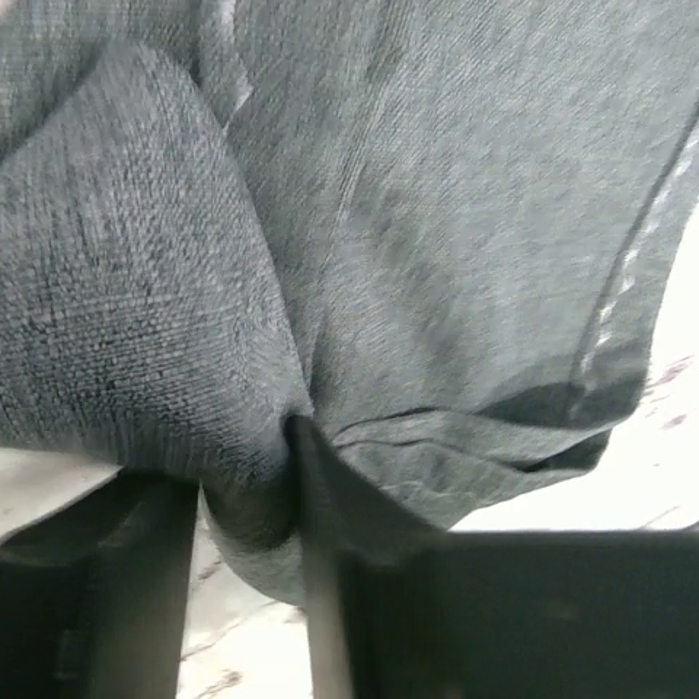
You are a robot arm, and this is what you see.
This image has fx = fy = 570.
Input: Is the cloth @ (392,222) left or right of the gripper, and by how much?
Output: Right 37mm
Input: Along the viewing direction, how far away is the cloth @ (392,222)?
Output: 147mm
